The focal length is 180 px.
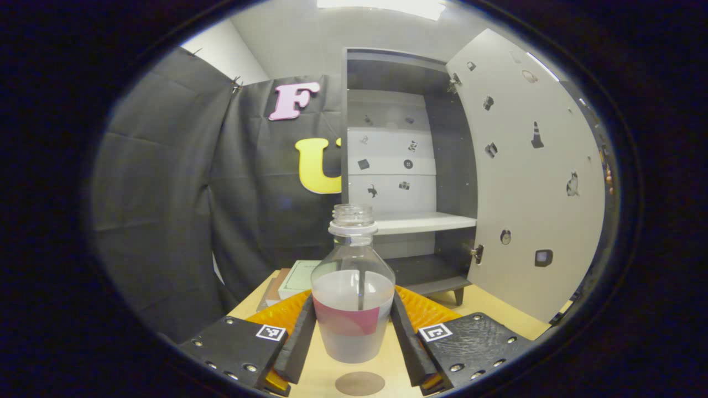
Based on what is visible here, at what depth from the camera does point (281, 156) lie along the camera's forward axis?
812 mm

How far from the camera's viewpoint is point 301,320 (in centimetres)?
8.1

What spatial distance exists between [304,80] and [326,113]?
36.6 cm

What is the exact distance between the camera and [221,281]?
0.705m

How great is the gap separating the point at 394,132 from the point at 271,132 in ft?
2.075

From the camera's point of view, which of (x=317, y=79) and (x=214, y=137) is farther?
(x=317, y=79)

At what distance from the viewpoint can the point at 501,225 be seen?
1.022ft

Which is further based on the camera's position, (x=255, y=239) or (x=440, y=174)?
(x=255, y=239)

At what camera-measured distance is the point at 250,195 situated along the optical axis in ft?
2.557

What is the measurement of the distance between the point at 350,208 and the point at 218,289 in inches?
41.80

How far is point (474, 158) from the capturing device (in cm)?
41.1

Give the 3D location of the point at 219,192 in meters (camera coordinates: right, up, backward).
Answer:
(-0.700, 0.060, -0.734)

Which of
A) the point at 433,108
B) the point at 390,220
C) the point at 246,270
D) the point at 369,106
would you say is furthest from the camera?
the point at 246,270

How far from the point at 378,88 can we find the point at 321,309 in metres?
0.868

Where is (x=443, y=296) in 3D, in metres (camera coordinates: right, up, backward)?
(0.357, -0.417, -0.537)

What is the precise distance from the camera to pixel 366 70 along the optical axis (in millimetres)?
468

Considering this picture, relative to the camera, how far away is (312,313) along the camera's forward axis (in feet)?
0.337

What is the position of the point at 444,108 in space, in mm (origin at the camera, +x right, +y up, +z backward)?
(345, 405, -509)

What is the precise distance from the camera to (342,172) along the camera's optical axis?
1.180 feet

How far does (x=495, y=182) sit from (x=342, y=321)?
0.461 meters

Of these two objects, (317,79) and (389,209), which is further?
(317,79)

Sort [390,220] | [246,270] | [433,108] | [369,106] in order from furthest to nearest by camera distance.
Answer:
[246,270] > [369,106] > [433,108] > [390,220]

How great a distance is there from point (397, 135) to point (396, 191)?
10.66 inches
